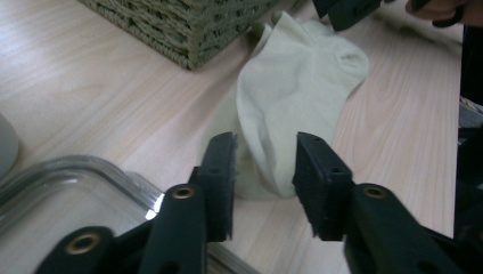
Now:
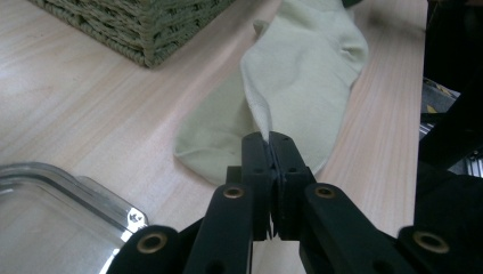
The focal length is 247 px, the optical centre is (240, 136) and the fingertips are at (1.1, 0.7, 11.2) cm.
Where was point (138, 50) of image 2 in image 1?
[182, 53]
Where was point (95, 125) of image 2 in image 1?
[141, 123]
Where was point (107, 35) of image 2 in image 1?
[154, 38]
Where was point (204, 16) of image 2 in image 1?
[244, 22]
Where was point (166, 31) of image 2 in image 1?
[210, 35]
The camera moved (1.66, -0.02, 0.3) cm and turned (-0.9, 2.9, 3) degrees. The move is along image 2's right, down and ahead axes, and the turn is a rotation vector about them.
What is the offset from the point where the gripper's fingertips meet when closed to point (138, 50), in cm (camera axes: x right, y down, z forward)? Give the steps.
Same point in image 1: (182, 53)
Lens distortion: small
With the camera's turn undone = (182, 53) rotated by (0.9, -2.9, -3) degrees = (164, 51)
Shift in x = 164 - 138 = 26 px
Pixels from centre = 164 - 240 = -76 px
Depth = (focal length · move right - pixels from centre · move ahead) / shift = (247 · 1.66 - (-76) · 0.3) / 26 = (410.02 - (-22.8)) / 26 = 432.82 / 26 = 16.6 cm
Right of the camera = (x - centre x) · depth / focal length = (138 - 240) · 16.6 / 247 = -6.9 cm
Down from the camera = (y - centre y) · depth / focal length = (50 - 136) · 16.6 / 247 = -5.8 cm
From the fingertips = (right, down, depth) - fingertips = (-6.9, -5.8, 16.6) - (1.1, 0.7, 11.2) = (-8.0, -6.5, 5.4) cm
Would the fingertips close on that exact spot? no
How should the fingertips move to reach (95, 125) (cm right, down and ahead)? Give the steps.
Same point in image 1: (141, 123)
Lens distortion: small
With the camera's turn undone = (141, 123) rotated by (0.9, -2.9, -3) degrees = (125, 124)
Shift in x = 125 - 95 = 30 px
Pixels from centre = 125 - 240 = -115 px
Depth = (focal length · move right - pixels from centre · move ahead) / shift = (247 · 1.66 - (-115) · 0.3) / 30 = (410.02 - (-34.5)) / 30 = 444.52 / 30 = 14.8 cm
Right of the camera = (x - centre x) · depth / focal length = (95 - 240) · 14.8 / 247 = -8.7 cm
Down from the camera = (y - centre y) · depth / focal length = (125 - 136) · 14.8 / 247 = -0.7 cm
From the fingertips = (right, down, depth) - fingertips = (-8.7, -0.7, 14.8) - (1.1, 0.7, 11.2) = (-9.8, -1.4, 3.6) cm
Would the fingertips close on that exact spot? no
